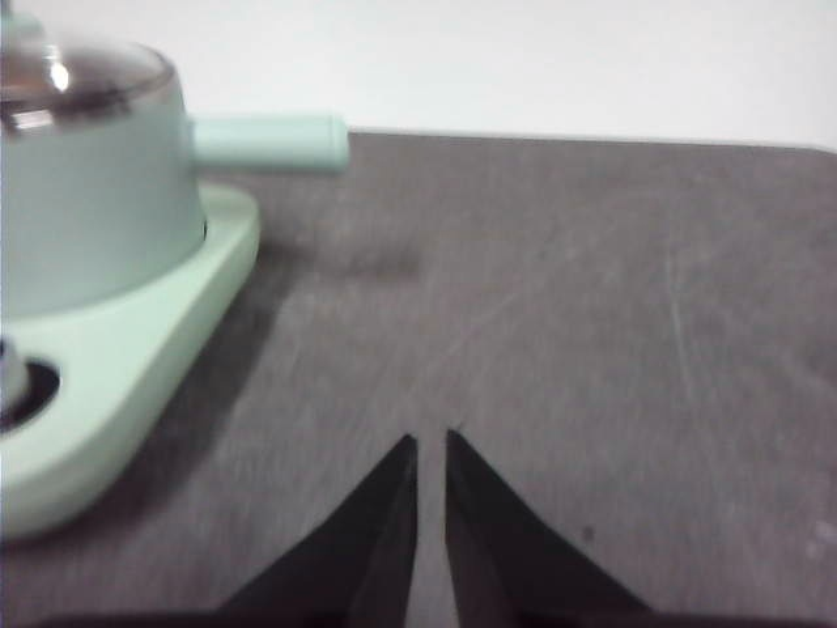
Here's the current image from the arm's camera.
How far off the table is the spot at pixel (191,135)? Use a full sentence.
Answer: Relative to the table, the height of the spot at pixel (191,135) is 11.7 centimeters.
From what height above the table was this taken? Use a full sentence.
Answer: The lens's height over the table is 21.3 centimeters.
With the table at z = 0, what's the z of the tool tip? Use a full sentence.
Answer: To bring its tips level with the table, the hand must descend 12.1 centimeters.
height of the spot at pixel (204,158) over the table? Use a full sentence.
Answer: The spot at pixel (204,158) is 10.4 centimeters above the table.
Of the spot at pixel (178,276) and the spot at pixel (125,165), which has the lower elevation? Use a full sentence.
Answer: The one that's lower is the spot at pixel (178,276).
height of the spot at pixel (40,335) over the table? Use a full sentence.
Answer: Relative to the table, the height of the spot at pixel (40,335) is 5.6 centimeters.
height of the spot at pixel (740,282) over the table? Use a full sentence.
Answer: Measured up from the table, the spot at pixel (740,282) is at 0.0 centimeters.
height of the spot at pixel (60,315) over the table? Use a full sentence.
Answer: Measured up from the table, the spot at pixel (60,315) is at 5.6 centimeters.
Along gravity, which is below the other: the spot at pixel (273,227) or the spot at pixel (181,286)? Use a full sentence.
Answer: Of the spot at pixel (273,227) and the spot at pixel (181,286), the spot at pixel (273,227) is lower.
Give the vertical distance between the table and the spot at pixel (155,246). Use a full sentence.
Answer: Measured up from the table, the spot at pixel (155,246) is at 7.3 centimeters.
